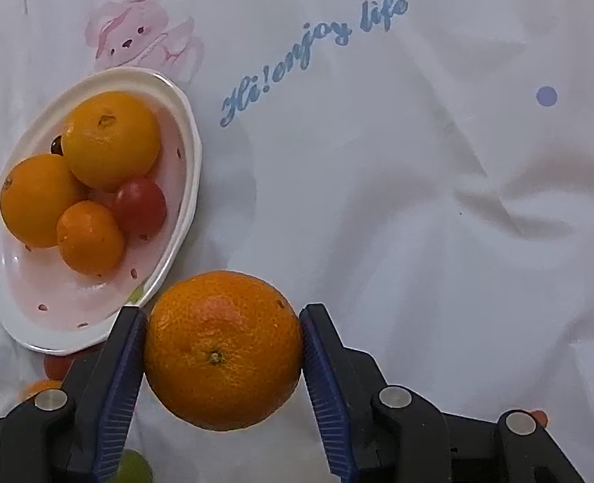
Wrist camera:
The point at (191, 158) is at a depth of 0.23 m.
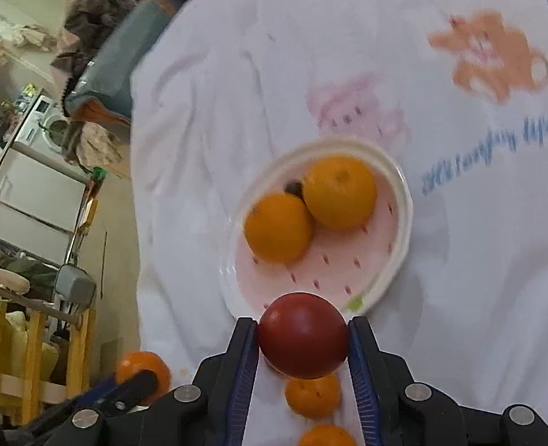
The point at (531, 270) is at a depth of 0.18 m.
